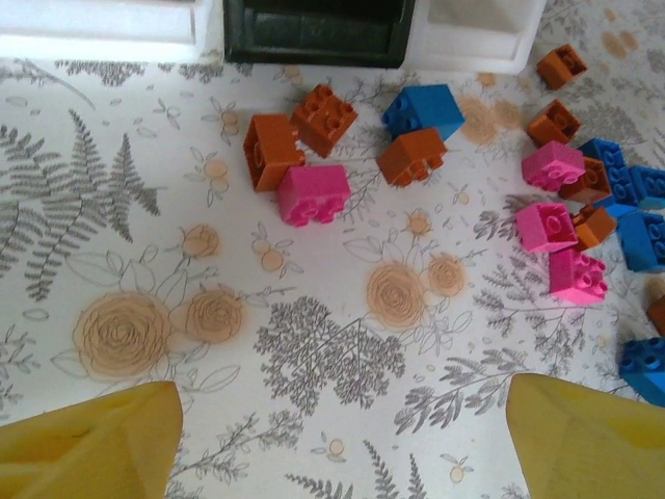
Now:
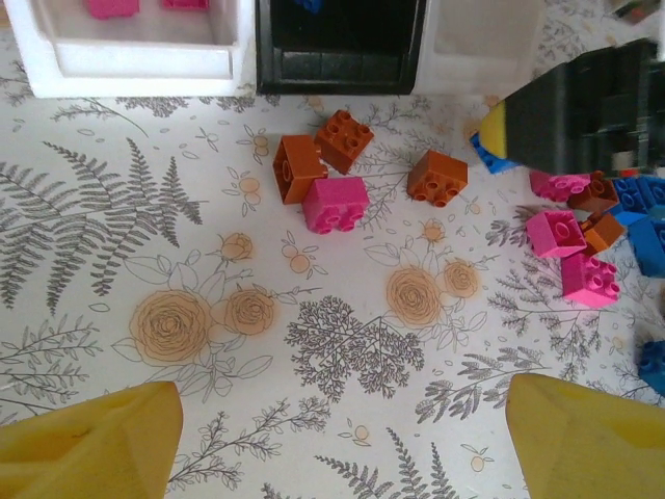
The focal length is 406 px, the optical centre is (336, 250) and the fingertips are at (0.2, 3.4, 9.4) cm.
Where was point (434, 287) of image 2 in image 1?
[418, 285]
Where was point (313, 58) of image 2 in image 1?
[290, 23]
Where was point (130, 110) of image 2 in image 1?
[73, 76]
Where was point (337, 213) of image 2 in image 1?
[314, 205]
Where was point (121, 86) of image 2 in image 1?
[60, 47]
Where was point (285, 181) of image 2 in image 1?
[256, 166]
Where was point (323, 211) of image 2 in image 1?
[299, 203]
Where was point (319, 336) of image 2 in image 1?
[292, 342]
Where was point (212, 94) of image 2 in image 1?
[172, 60]
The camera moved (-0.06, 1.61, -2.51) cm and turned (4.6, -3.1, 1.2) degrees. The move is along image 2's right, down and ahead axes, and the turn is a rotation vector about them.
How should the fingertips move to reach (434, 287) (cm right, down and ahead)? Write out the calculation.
In image 1: (418, 285)
Lens distortion: small
With the camera's turn undone = (418, 285) rotated by (-4.6, 3.1, -1.2) degrees = (443, 317)
Disparity in y = 317 − 287 = 30 px
Pixels from centre = 317 − 250 = 67 px
Depth = (focal length × move down − pixels from centre × move ahead) / disparity = (406 × 1.61 − 67 × (-2.51)) / 30 = (653.66 − (-168.17)) / 30 = 821.83 / 30 = 27.4 cm
Right of the camera = (x − centre x) × depth / focal length = (434 − 336) × 27.4 / 406 = 6.6 cm
Down from the camera = (y − centre y) × depth / focal length = (287 − 250) × 27.4 / 406 = 2.5 cm
Offset = (right, down, depth) − fingertips = (6.6, 2.5, 27.4) − (0.2, 3.4, 9.4) = (6.4, -0.9, 18.0) cm
Between the fingers? no
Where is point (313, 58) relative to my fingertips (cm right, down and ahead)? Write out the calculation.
In image 1: (290, 23)
Lens distortion: small
With the camera's turn undone = (290, 23) rotated by (-4.6, 3.1, -1.2) degrees = (309, 66)
Disparity in y = 66 − 58 = 8 px, too small to triangulate
Depth ≈ 26.6 cm
Right of the camera = (x − centre x) × depth / focal length = (313 − 336) × 26.6 / 406 = -1.5 cm
Down from the camera = (y − centre y) × depth / focal length = (58 − 250) × 26.6 / 406 = -12.6 cm
Offset = (right, down, depth) − fingertips = (-1.5, -12.6, 26.6) − (0.2, 3.4, 9.4) = (-1.7, -16.0, 17.2) cm
Between the fingers? no
